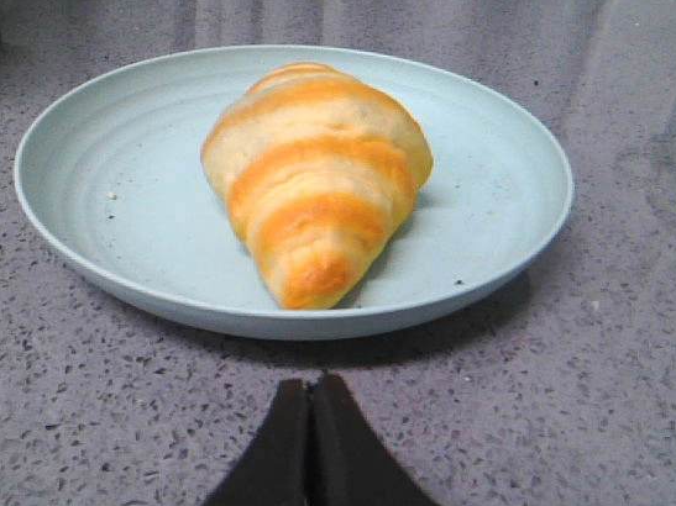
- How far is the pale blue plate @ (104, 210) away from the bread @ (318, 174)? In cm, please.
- Estimated: 9.2 centimetres.
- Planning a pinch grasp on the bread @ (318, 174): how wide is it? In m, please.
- It measures about 0.074 metres.
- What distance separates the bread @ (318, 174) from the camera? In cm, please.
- Approximately 19.3 centimetres.
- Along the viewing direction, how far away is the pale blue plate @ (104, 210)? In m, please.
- Around 0.233 metres.
